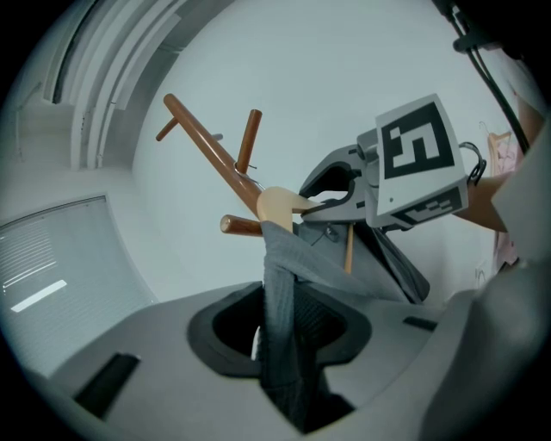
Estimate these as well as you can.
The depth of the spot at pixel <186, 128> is 16.2 cm.
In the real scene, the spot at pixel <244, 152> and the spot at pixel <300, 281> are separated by 15.6 cm, point to point.
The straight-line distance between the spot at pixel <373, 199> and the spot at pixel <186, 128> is 27.8 cm.
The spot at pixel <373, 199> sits 10.1 cm from the camera.
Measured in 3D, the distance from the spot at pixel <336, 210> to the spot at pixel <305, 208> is 4.7 cm.
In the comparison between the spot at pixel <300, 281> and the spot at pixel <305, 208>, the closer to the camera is the spot at pixel <300, 281>.
